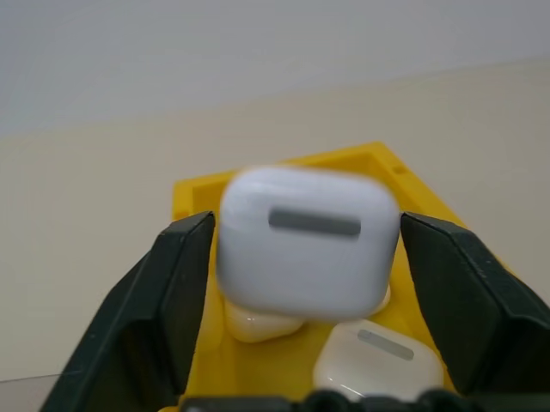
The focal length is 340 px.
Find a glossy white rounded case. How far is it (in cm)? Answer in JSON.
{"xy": [308, 243], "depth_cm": 8.9}
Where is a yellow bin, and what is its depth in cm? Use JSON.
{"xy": [199, 194], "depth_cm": 17.5}
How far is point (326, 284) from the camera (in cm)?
9.0
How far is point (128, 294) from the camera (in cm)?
6.2
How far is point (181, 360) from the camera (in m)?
0.068
